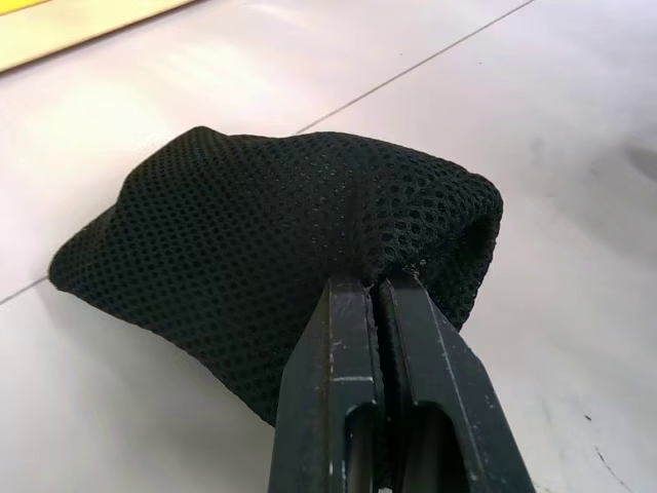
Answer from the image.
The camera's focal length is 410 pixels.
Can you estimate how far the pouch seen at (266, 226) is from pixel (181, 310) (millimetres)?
35
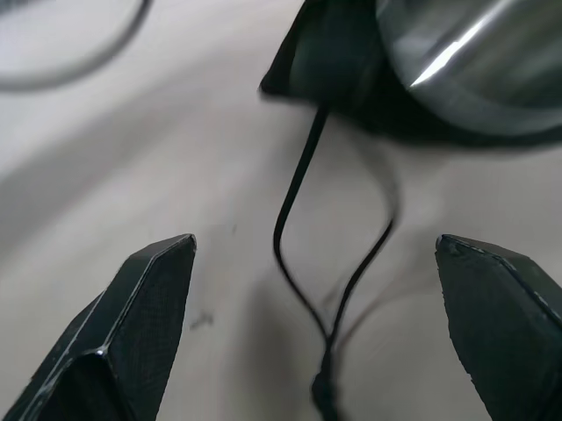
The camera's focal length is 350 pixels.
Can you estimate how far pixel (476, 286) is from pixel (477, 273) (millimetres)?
3
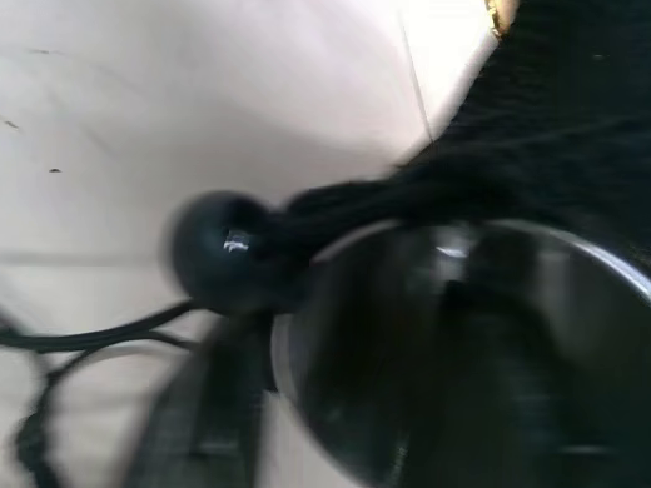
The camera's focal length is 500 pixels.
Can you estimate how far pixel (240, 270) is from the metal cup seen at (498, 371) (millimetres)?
42
